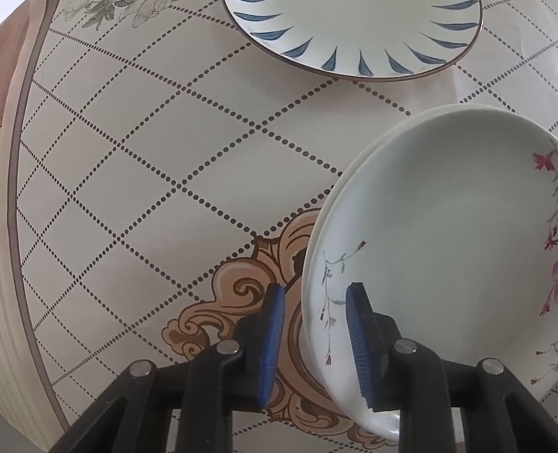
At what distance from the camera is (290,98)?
0.171m

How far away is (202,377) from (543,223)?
0.678 ft

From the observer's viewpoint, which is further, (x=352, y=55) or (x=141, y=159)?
(x=141, y=159)

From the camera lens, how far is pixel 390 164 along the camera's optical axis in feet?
0.423

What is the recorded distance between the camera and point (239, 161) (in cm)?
17.7

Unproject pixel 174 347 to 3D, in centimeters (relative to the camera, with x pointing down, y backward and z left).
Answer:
(8.8, -19.1, 7.8)

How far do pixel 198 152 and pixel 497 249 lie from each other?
203mm

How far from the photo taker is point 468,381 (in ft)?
0.205

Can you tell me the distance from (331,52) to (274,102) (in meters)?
0.049

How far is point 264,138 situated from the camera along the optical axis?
174 millimetres

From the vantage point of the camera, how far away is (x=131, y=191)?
0.188m

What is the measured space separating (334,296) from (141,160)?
155mm

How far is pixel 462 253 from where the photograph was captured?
151 millimetres

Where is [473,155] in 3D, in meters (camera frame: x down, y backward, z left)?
(-0.039, -0.132, -0.107)

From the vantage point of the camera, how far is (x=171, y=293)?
188mm

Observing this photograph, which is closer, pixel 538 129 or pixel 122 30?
pixel 538 129

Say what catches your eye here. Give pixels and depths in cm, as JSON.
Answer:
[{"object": "plain white plate", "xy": [406, 124], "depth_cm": 12.3}]

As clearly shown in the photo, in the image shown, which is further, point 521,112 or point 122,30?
point 122,30
